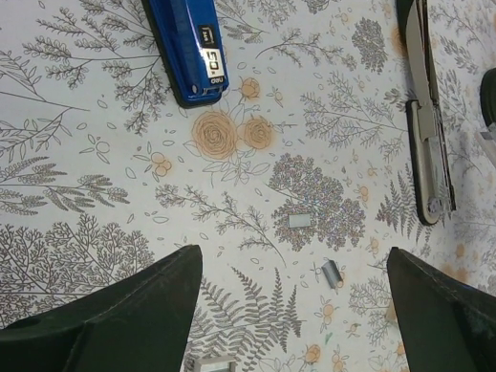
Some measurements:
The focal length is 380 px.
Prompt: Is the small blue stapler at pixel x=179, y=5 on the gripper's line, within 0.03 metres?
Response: No.

